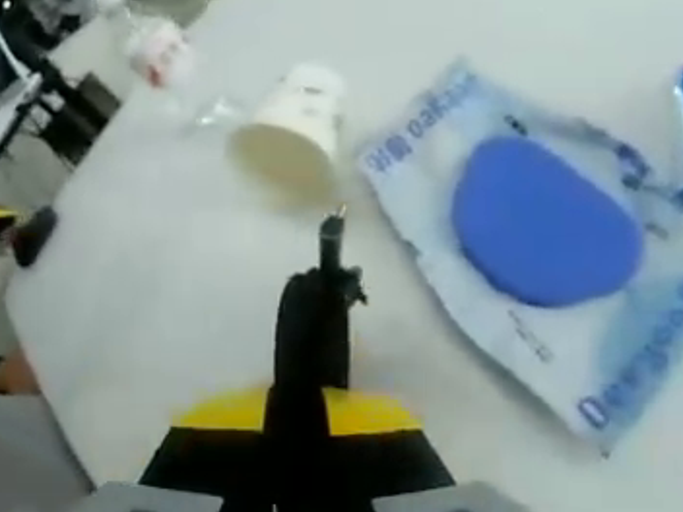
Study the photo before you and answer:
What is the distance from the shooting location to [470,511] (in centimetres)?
5.7

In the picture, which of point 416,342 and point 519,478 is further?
point 416,342

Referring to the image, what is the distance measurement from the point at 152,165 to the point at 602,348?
0.430 meters

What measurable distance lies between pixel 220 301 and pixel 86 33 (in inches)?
82.08

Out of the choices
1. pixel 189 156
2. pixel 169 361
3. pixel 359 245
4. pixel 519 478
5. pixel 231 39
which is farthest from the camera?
pixel 231 39

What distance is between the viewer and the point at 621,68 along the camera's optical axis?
0.201 metres

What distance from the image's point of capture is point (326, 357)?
0.394ft

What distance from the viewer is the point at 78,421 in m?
0.267

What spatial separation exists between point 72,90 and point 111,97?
110.4cm

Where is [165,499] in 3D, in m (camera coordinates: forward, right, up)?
(0.056, -0.028, -0.042)

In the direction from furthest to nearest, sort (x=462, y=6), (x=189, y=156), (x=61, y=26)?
1. (x=61, y=26)
2. (x=189, y=156)
3. (x=462, y=6)

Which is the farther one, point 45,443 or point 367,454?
point 45,443

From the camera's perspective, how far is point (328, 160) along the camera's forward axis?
0.235 m

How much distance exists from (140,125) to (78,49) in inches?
67.85

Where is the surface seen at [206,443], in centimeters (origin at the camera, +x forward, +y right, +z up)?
(7.7, -2.7, -4.0)

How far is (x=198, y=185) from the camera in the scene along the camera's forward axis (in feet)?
1.120

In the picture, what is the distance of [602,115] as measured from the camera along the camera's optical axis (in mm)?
196

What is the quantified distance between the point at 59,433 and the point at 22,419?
0.129 ft

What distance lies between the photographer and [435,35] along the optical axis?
0.969 ft

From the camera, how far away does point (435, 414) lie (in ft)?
0.563

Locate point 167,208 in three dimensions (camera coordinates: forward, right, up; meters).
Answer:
(0.346, -0.156, 0.041)

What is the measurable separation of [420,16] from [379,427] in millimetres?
346

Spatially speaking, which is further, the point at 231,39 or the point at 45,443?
the point at 231,39
